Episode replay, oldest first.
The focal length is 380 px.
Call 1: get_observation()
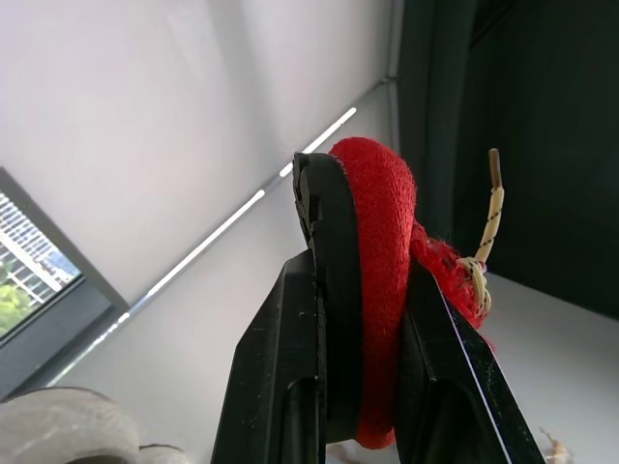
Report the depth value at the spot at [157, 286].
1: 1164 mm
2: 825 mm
1
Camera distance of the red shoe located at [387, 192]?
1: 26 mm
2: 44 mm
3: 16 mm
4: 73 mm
4
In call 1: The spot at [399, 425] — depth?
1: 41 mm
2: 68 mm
2
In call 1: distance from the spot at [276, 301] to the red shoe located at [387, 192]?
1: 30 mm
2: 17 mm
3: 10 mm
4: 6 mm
1
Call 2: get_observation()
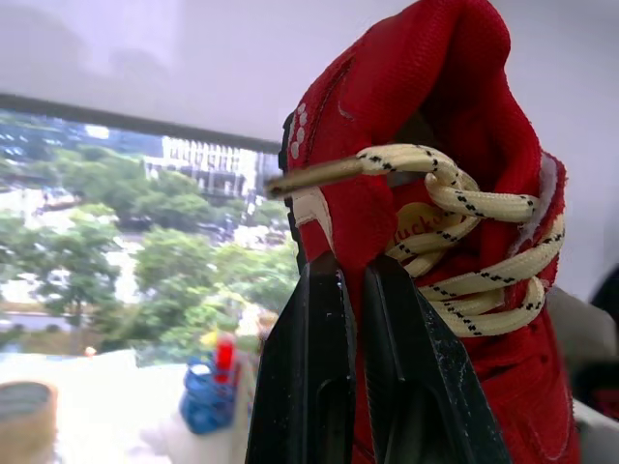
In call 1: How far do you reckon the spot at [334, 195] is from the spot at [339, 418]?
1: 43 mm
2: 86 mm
1
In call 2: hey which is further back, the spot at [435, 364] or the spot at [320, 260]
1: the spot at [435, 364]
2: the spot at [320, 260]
2
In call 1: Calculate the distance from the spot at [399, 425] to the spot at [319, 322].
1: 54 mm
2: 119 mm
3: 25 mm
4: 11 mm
3
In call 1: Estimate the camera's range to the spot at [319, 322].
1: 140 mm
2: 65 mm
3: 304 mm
2
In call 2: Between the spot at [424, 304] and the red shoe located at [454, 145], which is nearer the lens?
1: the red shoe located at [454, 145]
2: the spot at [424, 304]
2
